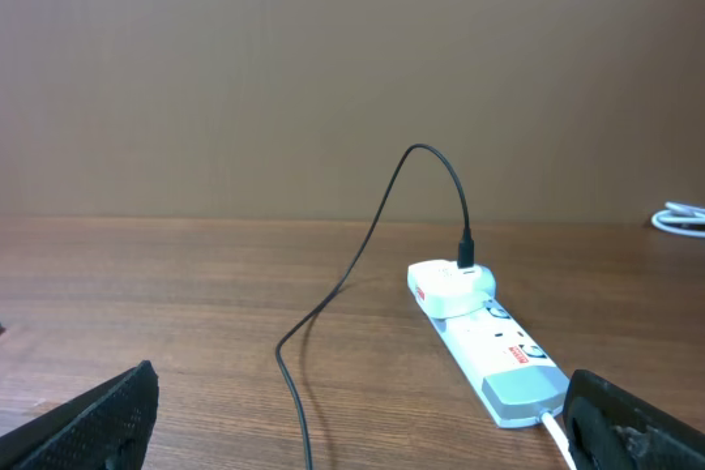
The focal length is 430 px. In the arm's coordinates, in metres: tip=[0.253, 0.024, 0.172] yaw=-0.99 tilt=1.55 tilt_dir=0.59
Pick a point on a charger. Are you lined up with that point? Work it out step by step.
Charger: pixel (452, 287)
Where the gripper would land if it went straight down: below the image
Gap right in the image ≈ 0.071 m
Gap up in the image ≈ 0.241 m
Image right, in the arm's axes = (cos(yaw), sin(yaw)) = (cos(-0.99), sin(-0.99)) = (0.549, -0.836)
Image up, in the arm's axes = (-sin(yaw), cos(yaw)) = (0.836, 0.549)
Move = gap right · image right + gap up · image up = 0.071 · (0.549, -0.836) + 0.241 · (0.836, 0.549) = (0.240, 0.073) m
New position = tip + move = (0.253, 0.024) + (0.240, 0.073) = (0.493, 0.097) m
Length of the move = √(0.240² + 0.073²) = 0.251 m
Lined up (within 0.02 m)? 0.251 ≥ 0.02, so no
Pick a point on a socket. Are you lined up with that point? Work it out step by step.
Socket: pixel (486, 338)
Where the gripper would land if it went straight down: below the image
Gap right in the image ≈ 0.094 m
Gap up in the image ≈ 0.205 m
Image right, in the arm's axes = (cos(yaw), sin(yaw)) = (cos(-0.99), sin(-0.99)) = (0.549, -0.836)
Image up, in the arm's axes = (-sin(yaw), cos(yaw)) = (0.836, 0.549)
Move = gap right · image right + gap up · image up = 0.094 · (0.549, -0.836) + 0.205 · (0.836, 0.549) = (0.223, 0.034) m
New position = tip + move = (0.253, 0.024) + (0.223, 0.034) = (0.476, 0.058) m
Length of the move = √(0.223² + 0.034²) = 0.226 m
Lined up (within 0.02 m)? 0.226 ≥ 0.02, so no
